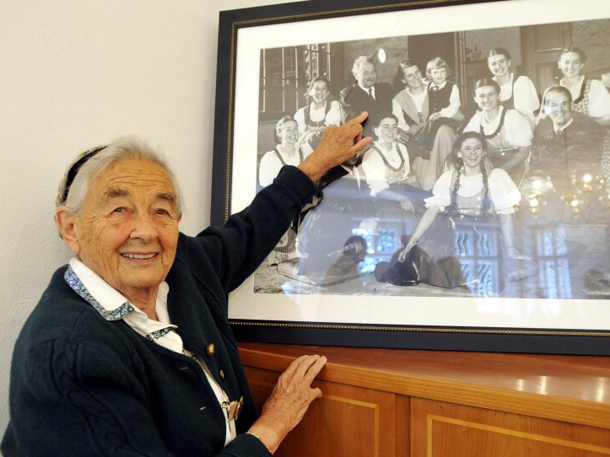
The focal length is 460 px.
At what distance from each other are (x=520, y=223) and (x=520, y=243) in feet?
0.18

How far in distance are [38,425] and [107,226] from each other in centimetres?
40

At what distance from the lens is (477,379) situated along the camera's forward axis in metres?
1.00

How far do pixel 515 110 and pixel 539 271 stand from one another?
17.4 inches

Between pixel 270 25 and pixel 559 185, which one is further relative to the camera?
pixel 270 25

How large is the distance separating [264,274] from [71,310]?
2.00ft

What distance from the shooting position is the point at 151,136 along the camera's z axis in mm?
1523

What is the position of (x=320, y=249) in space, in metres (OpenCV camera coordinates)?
(0.05, 0.06, 1.38)

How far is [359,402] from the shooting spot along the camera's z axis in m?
1.12

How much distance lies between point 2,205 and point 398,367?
1.05m

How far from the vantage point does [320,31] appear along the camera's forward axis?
1456 mm

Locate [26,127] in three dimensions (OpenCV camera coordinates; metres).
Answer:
(-0.71, -0.26, 1.22)

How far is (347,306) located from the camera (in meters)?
1.33

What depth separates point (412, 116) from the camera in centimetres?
132

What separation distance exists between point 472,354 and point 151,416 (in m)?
0.80

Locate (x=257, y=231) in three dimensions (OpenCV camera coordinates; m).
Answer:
(-0.14, 0.01, 1.37)

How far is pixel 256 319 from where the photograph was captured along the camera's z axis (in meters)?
1.42

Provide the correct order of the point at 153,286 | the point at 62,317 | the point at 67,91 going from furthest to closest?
the point at 67,91, the point at 153,286, the point at 62,317

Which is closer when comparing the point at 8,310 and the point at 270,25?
the point at 8,310

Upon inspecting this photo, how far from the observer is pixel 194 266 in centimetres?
128

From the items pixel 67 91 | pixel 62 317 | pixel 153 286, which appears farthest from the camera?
pixel 67 91

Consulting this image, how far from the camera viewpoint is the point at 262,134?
4.87 feet

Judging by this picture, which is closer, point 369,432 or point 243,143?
point 369,432
